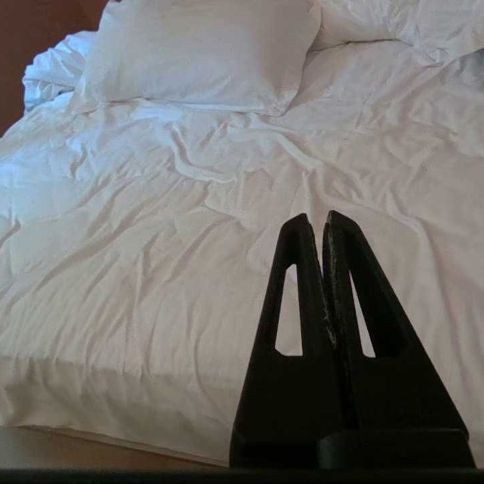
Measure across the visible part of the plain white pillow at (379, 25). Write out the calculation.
True span ≈ 26.0 cm
Edge pixels: (321, 25), (416, 25)
Span in the image = 416 − 321 = 95 px
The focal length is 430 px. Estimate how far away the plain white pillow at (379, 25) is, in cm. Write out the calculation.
Distance from the camera = focal length × true span / span in the image = 430 × 26.0 / 95 = 117.7 cm
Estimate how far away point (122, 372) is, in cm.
62.6
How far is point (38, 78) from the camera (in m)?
1.536
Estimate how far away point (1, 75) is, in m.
2.240
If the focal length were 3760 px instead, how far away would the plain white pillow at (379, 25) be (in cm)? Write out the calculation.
Distance from the camera = focal length × true span / span in the image = 3760 × 26.0 / 95 = 1029.1 cm
